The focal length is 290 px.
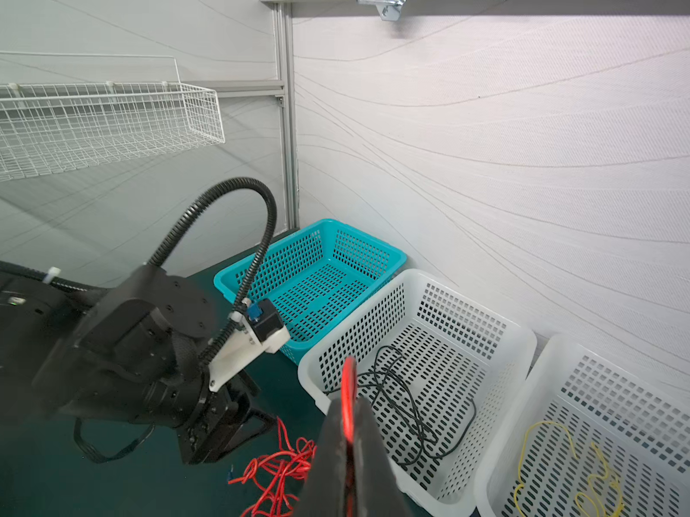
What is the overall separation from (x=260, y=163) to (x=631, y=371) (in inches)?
34.41

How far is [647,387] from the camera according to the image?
1.432 feet

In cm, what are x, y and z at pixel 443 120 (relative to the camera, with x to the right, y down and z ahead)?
(18.5, -24.1, 53.2)

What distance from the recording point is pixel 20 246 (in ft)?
1.693

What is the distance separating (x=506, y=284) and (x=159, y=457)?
2.091 ft

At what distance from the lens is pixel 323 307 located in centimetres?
67.2

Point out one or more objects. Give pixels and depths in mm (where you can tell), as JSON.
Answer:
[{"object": "red cable", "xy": [347, 377]}, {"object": "end white basket", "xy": [557, 344], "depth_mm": 487}, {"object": "yellow cable", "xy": [598, 486]}]

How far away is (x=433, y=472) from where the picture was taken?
42.1cm

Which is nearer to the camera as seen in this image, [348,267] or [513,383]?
[513,383]

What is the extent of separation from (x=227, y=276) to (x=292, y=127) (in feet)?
1.470

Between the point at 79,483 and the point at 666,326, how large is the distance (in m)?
0.854

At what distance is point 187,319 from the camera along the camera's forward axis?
0.230 metres

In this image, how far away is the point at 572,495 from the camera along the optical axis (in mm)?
404

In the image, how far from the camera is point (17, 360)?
0.620 ft

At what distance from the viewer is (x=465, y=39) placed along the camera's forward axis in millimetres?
460

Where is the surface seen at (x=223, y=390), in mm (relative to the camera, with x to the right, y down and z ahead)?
(-119, 122, 292)

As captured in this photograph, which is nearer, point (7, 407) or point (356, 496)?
point (356, 496)

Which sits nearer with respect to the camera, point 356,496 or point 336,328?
point 356,496
